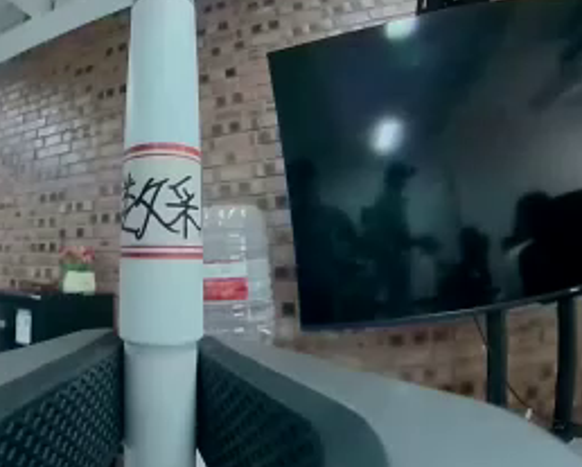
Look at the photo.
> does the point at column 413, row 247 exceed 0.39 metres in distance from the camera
yes
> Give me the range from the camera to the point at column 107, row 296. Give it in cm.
124.7 centimetres
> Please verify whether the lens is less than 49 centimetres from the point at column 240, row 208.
no
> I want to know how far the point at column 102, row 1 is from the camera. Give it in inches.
56.8 inches
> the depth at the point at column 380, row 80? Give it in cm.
85.3 centimetres
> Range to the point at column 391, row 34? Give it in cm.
85.5 centimetres
